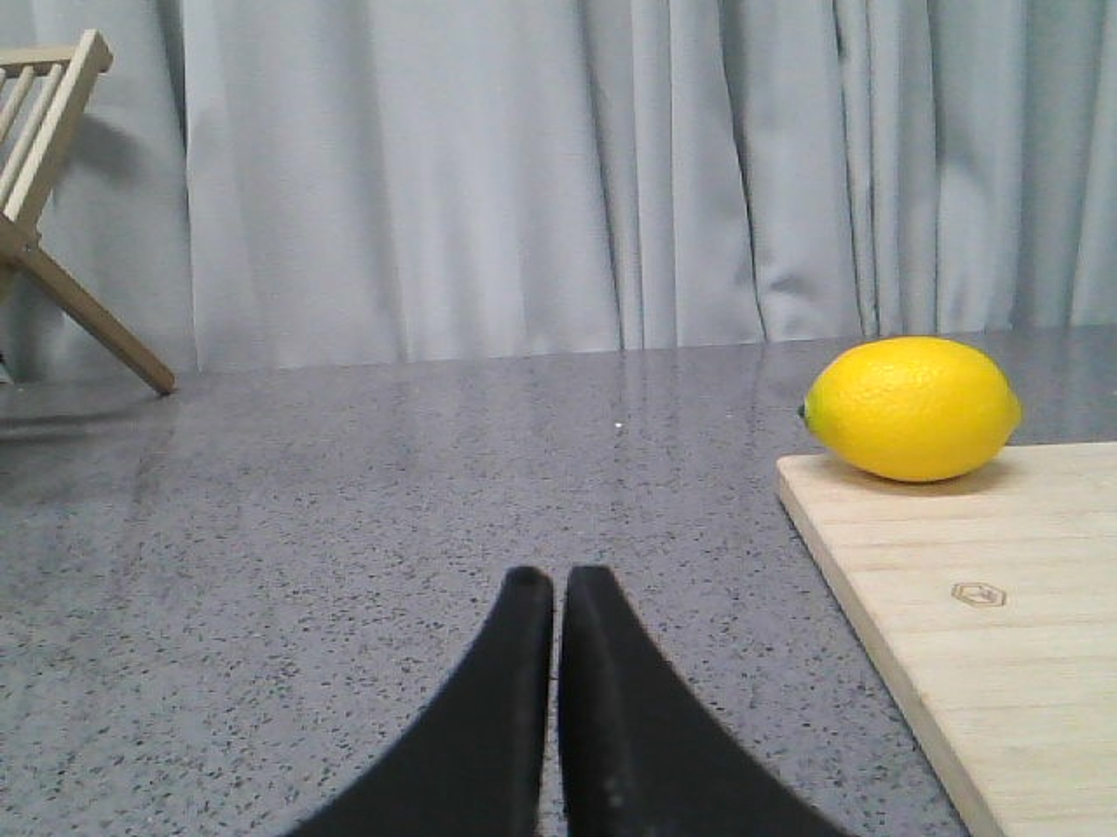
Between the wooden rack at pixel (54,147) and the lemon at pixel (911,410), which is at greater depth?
The wooden rack.
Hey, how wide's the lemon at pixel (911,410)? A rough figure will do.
~6 cm.
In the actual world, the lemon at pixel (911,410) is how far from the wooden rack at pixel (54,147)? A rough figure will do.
~56 cm.
